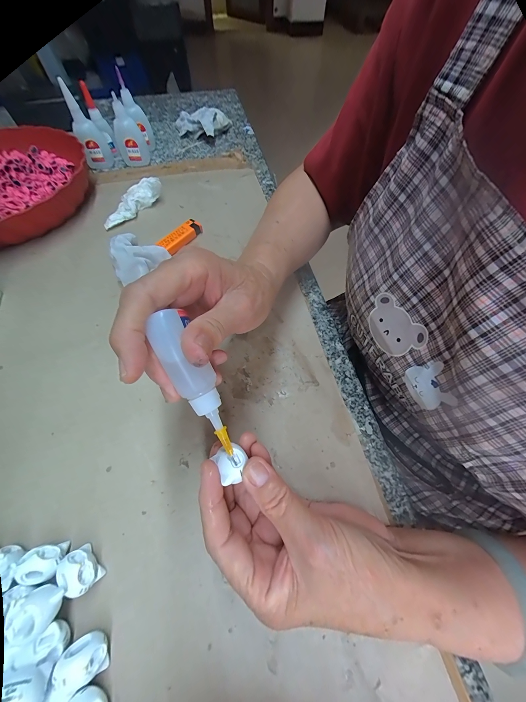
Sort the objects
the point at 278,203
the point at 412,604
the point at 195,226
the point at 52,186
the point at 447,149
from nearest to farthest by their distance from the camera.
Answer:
the point at 412,604 → the point at 447,149 → the point at 278,203 → the point at 195,226 → the point at 52,186

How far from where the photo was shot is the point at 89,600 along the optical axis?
0.170m

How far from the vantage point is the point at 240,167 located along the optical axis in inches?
17.34

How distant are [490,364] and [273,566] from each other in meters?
0.162

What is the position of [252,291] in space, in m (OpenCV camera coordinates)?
(-0.007, -0.041, 0.174)

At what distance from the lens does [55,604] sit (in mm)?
153

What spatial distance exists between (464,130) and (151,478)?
305 millimetres

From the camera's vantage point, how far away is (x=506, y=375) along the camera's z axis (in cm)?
13.4

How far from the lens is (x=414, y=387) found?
7.61 inches

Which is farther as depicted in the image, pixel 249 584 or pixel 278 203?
pixel 278 203

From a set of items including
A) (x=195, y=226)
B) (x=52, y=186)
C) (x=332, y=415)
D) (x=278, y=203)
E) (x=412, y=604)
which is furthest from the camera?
(x=52, y=186)

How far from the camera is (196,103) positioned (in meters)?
0.591

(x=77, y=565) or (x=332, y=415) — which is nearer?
(x=77, y=565)

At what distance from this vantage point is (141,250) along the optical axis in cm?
28.7

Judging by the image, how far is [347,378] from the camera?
25.7 centimetres

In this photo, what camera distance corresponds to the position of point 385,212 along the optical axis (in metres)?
0.194

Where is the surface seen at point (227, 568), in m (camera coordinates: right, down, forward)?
(-0.019, 0.118, 0.139)

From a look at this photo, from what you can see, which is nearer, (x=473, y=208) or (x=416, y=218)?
(x=473, y=208)

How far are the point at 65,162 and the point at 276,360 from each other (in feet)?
1.547

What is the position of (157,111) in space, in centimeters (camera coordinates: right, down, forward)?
(-23.5, -53.0, 56.7)

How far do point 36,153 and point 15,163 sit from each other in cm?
3.4

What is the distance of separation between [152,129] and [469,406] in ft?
2.212

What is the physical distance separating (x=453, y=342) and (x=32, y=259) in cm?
45.5
